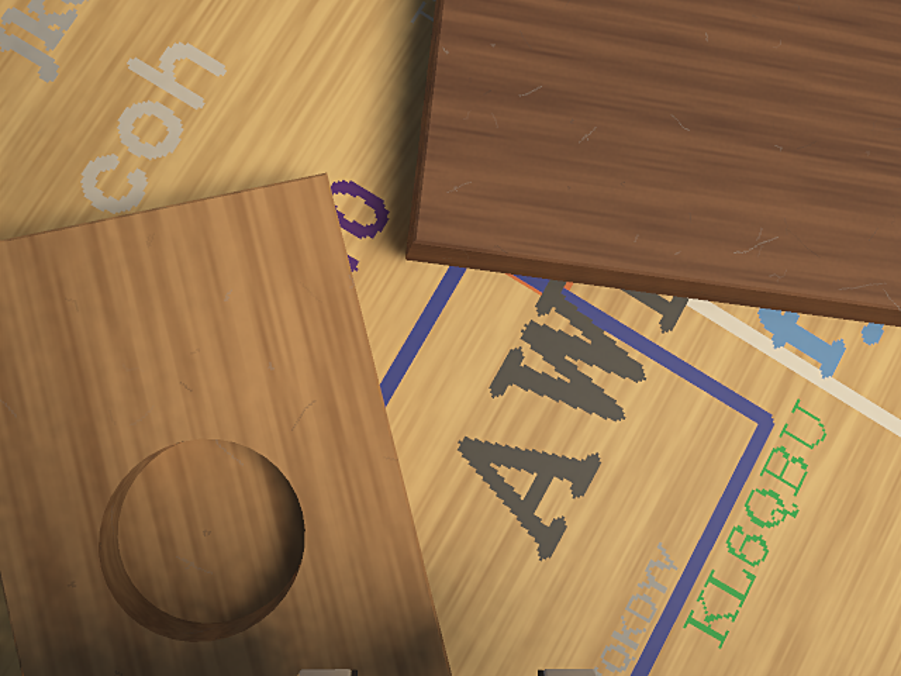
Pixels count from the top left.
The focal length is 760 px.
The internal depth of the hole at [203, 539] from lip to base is 10 millimeters.
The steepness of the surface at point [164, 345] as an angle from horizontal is 0°.
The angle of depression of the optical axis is 81°.
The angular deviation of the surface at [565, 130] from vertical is 90°.
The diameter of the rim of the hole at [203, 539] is 31 millimeters.
